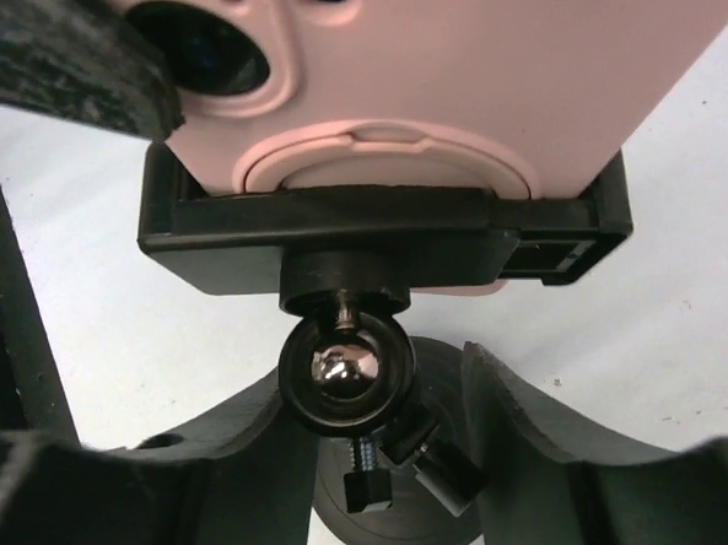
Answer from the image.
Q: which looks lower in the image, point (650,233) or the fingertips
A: The fingertips
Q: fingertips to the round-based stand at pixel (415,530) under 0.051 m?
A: No
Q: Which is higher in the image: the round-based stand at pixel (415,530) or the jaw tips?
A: The jaw tips
